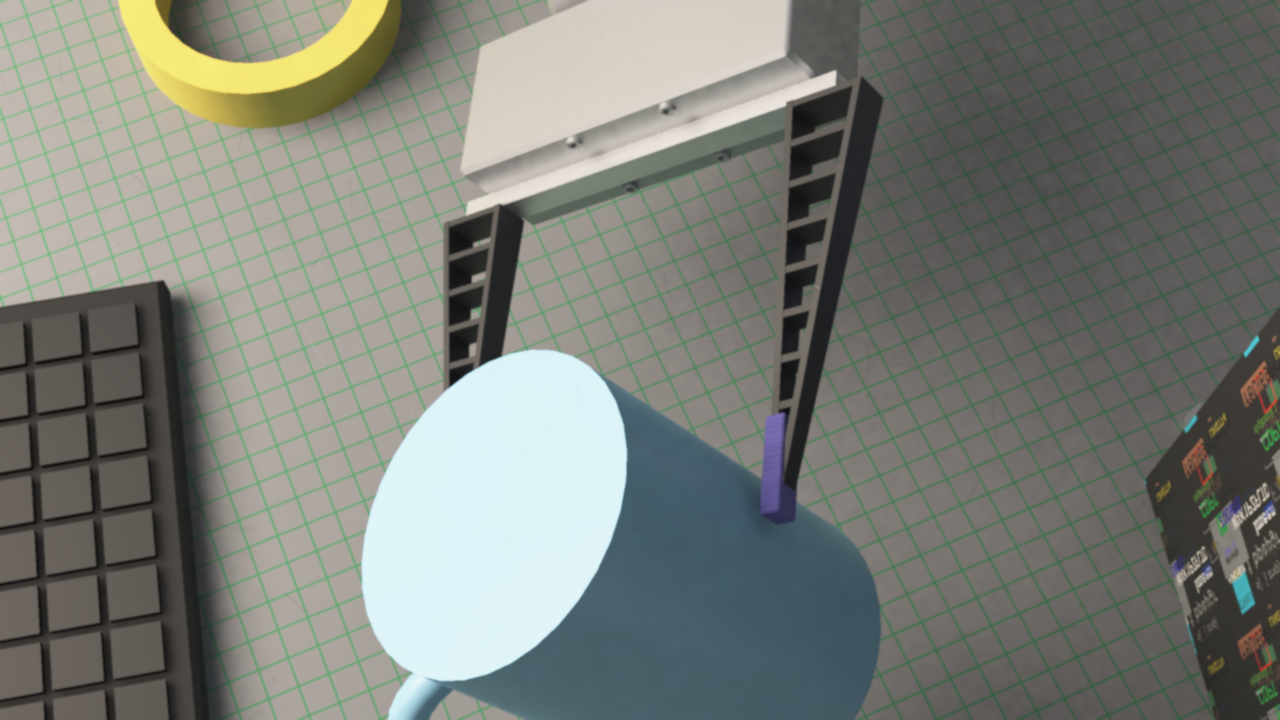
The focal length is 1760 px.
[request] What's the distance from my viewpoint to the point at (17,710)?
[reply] 54.9cm
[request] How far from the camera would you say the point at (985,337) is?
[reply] 61.9cm
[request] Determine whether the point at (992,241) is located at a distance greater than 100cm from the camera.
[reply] no
